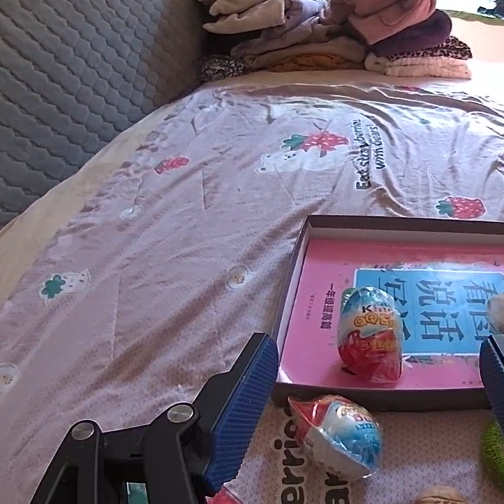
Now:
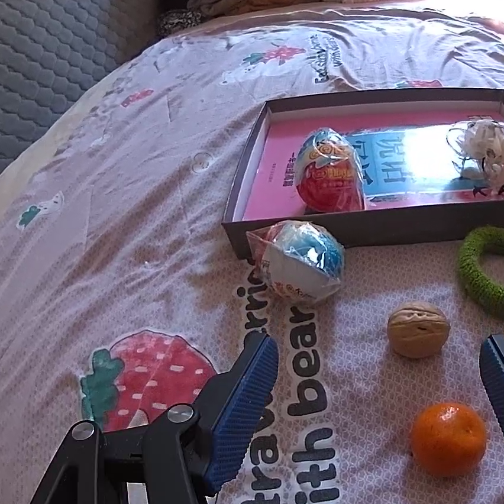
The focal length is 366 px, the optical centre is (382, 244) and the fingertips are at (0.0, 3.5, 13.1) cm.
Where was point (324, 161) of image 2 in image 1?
[369, 331]
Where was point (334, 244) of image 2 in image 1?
[376, 432]
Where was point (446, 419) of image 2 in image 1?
out of view
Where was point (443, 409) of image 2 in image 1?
out of view
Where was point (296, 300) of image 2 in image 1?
[334, 473]
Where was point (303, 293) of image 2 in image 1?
[342, 474]
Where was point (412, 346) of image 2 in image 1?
out of view
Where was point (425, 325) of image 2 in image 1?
out of view
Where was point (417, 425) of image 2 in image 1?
out of view
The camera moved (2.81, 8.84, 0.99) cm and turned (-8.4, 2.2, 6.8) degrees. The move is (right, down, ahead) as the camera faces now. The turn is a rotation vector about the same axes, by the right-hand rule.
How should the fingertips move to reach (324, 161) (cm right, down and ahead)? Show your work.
Match in image 1: (369, 331)
Lens distortion: small
With the camera's turn undone = (369, 331) rotated by (8.4, -2.2, -6.8) degrees = (362, 278)
Disparity in y = 278 - 161 = 117 px
Pixels from centre = 278 - 244 = 34 px
Depth = (focal length · move down - pixels from centre · move ahead) / disparity = (366 · 8.84 - 34 · 0.99) / 117 = (3235.44 - 33.66) / 117 = 3201.78 / 117 = 27.4 cm
Right of the camera ≈ -4.5 cm
Down from the camera ≈ -6.4 cm
Offset = (right, down, depth) - fingertips = (-4.5, -6.4, 27.4) - (0.0, 3.5, 13.1) = (-4.5, -9.9, 14.3) cm
If I closed now, would that point be between the fingertips? no
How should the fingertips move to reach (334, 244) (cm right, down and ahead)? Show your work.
Match in image 1: (376, 432)
Lens distortion: too large to triangulate
Estimated depth ≈ 21.8 cm
Right of the camera = (x - centre x) · depth / focal length = (334 - 382) · 21.8 / 366 = -2.9 cm
Down from the camera = (y - centre y) · depth / focal length = (244 - 244) · 21.8 / 366 = 0.0 cm
Offset = (right, down, depth) - fingertips = (-2.9, 0.0, 21.8) - (0.0, 3.5, 13.1) = (-2.9, -3.5, 8.7) cm
If I closed now, would that point be between the fingertips? no
